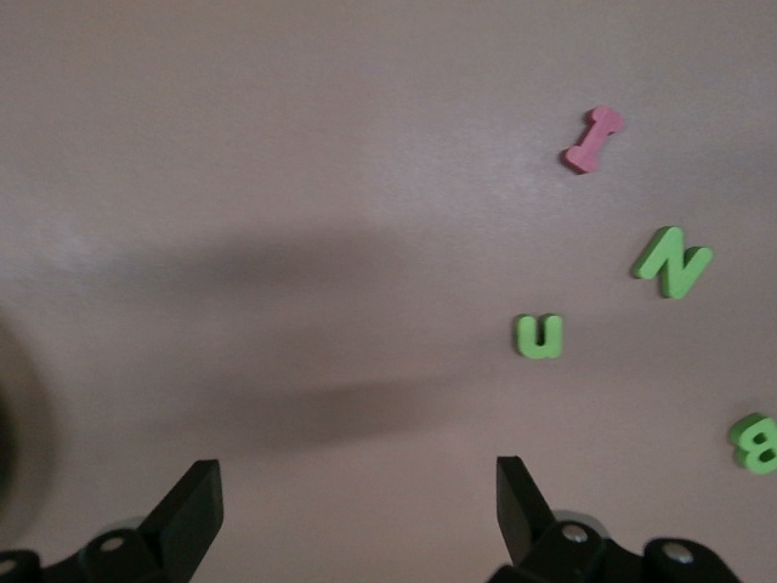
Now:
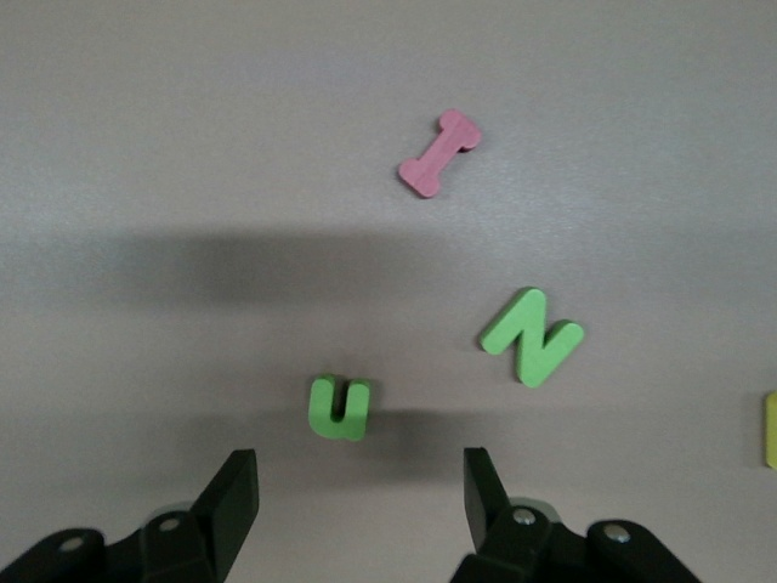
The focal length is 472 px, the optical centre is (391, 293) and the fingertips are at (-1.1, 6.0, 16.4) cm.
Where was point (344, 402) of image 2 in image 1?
[544, 330]
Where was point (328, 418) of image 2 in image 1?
[533, 344]
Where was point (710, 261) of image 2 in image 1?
out of view
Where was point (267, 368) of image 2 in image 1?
[481, 315]
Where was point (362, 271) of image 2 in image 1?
[542, 233]
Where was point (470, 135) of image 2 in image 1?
[615, 123]
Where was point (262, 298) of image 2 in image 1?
[470, 264]
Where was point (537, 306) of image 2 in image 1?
[676, 239]
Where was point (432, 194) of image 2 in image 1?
[591, 170]
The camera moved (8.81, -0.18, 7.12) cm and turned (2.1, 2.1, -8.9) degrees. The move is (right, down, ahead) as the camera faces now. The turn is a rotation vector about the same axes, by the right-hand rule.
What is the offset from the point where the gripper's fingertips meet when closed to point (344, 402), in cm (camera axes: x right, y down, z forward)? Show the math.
Match in image 1: (544, 330)
Lens distortion: small
Without the rotation = (544, 330) rotated by (-2.1, -2.1, 8.9) degrees = (517, 369)
Parallax in x = 517 - 344 = 173 px
Pixels from centre = 517 - 391 = 126 px
Depth = (focal length · move right - pixels from centre · move ahead) / parallax = (472 · 8.81 - 126 · 7.12) / 173 = (4158.32 - 897.12) / 173 = 3261.2 / 173 = 18.9 cm
Right of the camera = (x - centre x) · depth / focal length = (344 - 391) · 18.9 / 472 = -1.9 cm
Down from the camera = (y - centre y) · depth / focal length = (402 - 293) · 18.9 / 472 = 4.4 cm
From the fingertips = (right, down, depth) - fingertips = (-1.9, 4.4, 18.9) - (-1.1, 6.0, 16.4) = (-0.8, -1.6, 2.5) cm
Between the fingers? no
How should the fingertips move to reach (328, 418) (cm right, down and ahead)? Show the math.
Match in image 1: (533, 344)
Lens distortion: small
Without the rotation = (533, 344) rotated by (-2.1, -2.1, 8.9) degrees = (504, 381)
Parallax in x = 504 - 328 = 176 px
Pixels from centre = 504 - 391 = 113 px
Depth = (focal length · move right - pixels from centre · move ahead) / parallax = (472 · 8.81 - 113 · 7.12) / 176 = (4158.32 - 804.56) / 176 = 3353.76 / 176 = 19.1 cm
Right of the camera = (x - centre x) · depth / focal length = (328 - 391) · 19.1 / 472 = -2.5 cm
Down from the camera = (y - centre y) · depth / focal length = (418 - 293) · 19.1 / 472 = 5.1 cm
From the fingertips = (right, down, depth) - fingertips = (-2.5, 5.1, 19.1) - (-1.1, 6.0, 16.4) = (-1.4, -0.9, 2.7) cm
Between the fingers? no
